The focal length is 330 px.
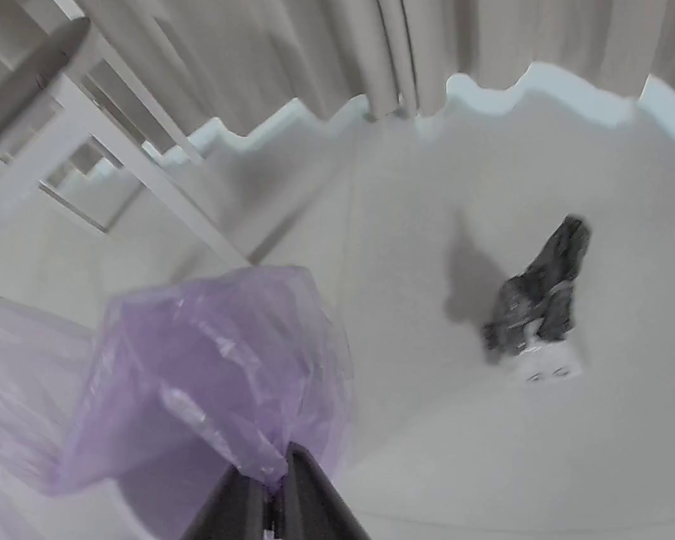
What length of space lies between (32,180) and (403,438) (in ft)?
1.78

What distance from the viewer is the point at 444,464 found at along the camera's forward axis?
37.7 cm

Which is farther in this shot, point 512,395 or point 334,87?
point 334,87

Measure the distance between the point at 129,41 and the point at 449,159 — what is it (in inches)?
27.44

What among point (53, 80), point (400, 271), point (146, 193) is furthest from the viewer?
point (146, 193)

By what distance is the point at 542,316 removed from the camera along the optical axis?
1.001ft

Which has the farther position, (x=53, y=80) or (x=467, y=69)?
(x=467, y=69)

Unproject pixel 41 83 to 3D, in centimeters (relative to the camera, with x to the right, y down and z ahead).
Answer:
(-24.8, -16.9, 19.0)

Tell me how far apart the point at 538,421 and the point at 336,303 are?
32.5 cm

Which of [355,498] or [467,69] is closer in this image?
[355,498]

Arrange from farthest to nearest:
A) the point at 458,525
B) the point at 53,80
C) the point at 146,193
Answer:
the point at 146,193, the point at 458,525, the point at 53,80

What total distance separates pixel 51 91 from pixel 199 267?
1.412 ft

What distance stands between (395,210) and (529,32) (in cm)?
41.4

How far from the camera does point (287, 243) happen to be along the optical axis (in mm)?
579

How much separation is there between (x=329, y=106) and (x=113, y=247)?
61.8 centimetres

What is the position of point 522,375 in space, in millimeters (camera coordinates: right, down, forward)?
(225, 122, 372)

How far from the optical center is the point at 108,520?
0.42 metres

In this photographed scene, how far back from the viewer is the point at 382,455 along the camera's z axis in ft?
1.30

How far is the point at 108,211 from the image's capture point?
77.8cm

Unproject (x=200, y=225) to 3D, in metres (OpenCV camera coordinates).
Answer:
(-0.192, -0.064, 0.440)

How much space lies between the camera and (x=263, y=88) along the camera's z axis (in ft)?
2.16

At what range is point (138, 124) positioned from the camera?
0.68 m

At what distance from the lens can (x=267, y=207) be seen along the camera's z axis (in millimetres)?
629
